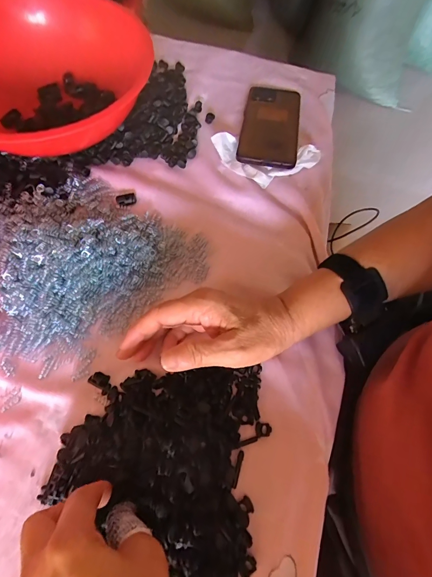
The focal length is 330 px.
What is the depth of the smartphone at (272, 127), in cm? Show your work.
Edge pixels: (275, 88), (264, 166)
Real size across the view ≈ 10.6 cm
Size in pixels = √((275 - 264)² + (166 - 88)²) = 79 px
Depth = focal length × real size / size in pixels = 330 × 10.6 / 79 = 44.3 cm
